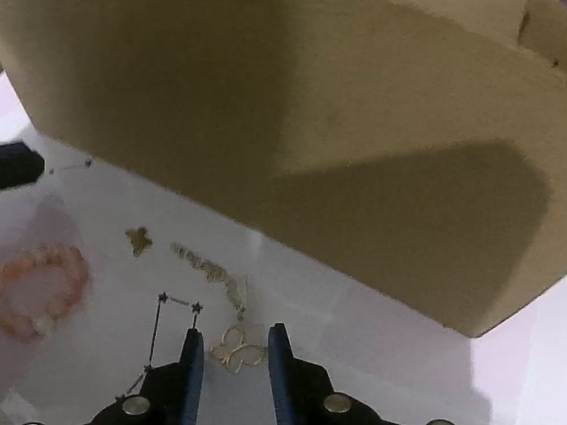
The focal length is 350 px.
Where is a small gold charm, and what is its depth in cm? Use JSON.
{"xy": [139, 237], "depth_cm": 16.8}
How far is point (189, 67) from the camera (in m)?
0.100
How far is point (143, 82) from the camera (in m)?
0.117
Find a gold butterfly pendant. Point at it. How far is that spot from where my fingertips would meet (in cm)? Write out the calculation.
Where the fingertips would meet: pixel (236, 351), depth ≈ 12.9 cm
Gold butterfly pendant: pixel (235, 354), depth ≈ 13.7 cm
Forward = object depth - fingertip depth = 13.7 - 12.9 = 0.8 cm
Right of the fingertips ≈ 0.0 cm
Down from the fingertips ≈ 0.4 cm
Total distance = sqrt(forward^2 + right^2 + down^2) = sqrt(0.8^2 + 0.0^2 + 0.4^2) = 0.9 cm
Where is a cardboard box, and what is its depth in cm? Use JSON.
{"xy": [409, 116], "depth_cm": 7.3}
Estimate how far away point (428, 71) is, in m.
0.060
